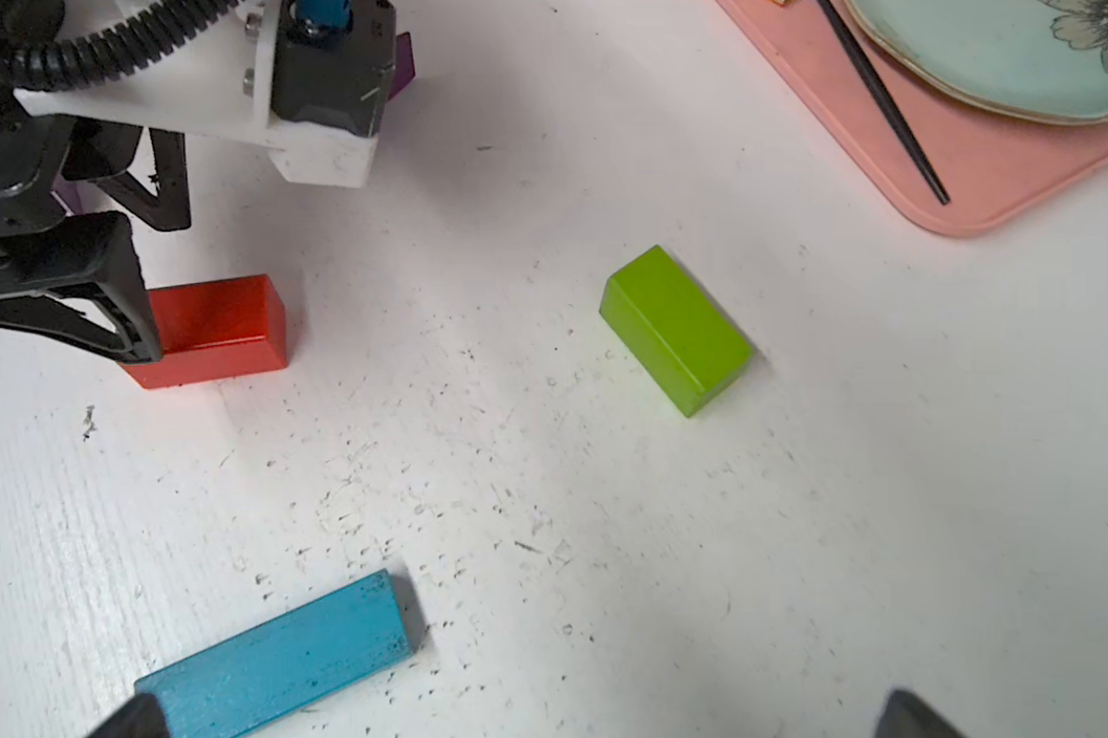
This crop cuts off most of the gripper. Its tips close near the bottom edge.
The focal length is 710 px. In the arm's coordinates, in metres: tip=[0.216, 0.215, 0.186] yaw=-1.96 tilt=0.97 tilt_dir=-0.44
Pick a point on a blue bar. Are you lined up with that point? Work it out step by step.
Blue bar: pixel (276, 668)
Where the gripper would land if lowered straight down: (489, 736)
Gap right in the image ≈ -0.075 m
Gap up in the image ≈ 0.019 m
Image right, in the arm's axes = (cos(yaw), sin(yaw)) = (cos(-1.96), sin(-1.96)) = (-0.379, -0.925)
Image up, in the arm's axes = (-sin(yaw), cos(yaw)) = (0.925, -0.379)
Move = gap right × image right + gap up × image up = -0.075 × (-0.379, -0.925) + 0.019 × (0.925, -0.379) = (0.046, 0.062) m
New position = tip + move = (0.216, 0.215) + (0.046, 0.062) = (0.262, 0.277) m
Length of the move = √(0.046² + 0.062²) = 0.077 m
Lined up (within 0.02 m)? 0.077 ≥ 0.02, so no
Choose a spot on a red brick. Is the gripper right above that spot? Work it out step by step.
Red brick: pixel (219, 331)
Where the gripper would land if lowered straight down: (489, 736)
Gap right in the image ≈ -0.113 m
Gap up in the image ≈ 0.132 m
Image right, in the arm's axes = (cos(yaw), sin(yaw)) = (cos(-1.96), sin(-1.96)) = (-0.379, -0.925)
Image up, in the arm's axes = (-sin(yaw), cos(yaw)) = (0.925, -0.379)
Move = gap right × image right + gap up × image up = -0.113 × (-0.379, -0.925) + 0.132 × (0.925, -0.379) = (0.165, 0.054) m
New position = tip + move = (0.216, 0.215) + (0.165, 0.054) = (0.381, 0.269) m
Length of the move = √(0.165² + 0.054²) = 0.174 m
Lined up (within 0.02 m)? 0.174 ≥ 0.02, so no
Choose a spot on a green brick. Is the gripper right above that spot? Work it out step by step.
Green brick: pixel (675, 331)
Where the gripper would land if lowered straight down: (489, 736)
Gap right in the image ≈ 0.070 m
Gap up in the image ≈ 0.138 m
Image right, in the arm's axes = (cos(yaw), sin(yaw)) = (cos(-1.96), sin(-1.96)) = (-0.379, -0.925)
Image up, in the arm's axes = (-sin(yaw), cos(yaw)) = (0.925, -0.379)
Move = gap right × image right + gap up × image up = 0.070 × (-0.379, -0.925) + 0.138 × (0.925, -0.379) = (0.101, -0.117) m
New position = tip + move = (0.216, 0.215) + (0.101, -0.117) = (0.317, 0.098) m
Length of the move = √(0.101² + (-0.117)²) = 0.155 m
Lined up (within 0.02 m)? 0.155 ≥ 0.02, so no
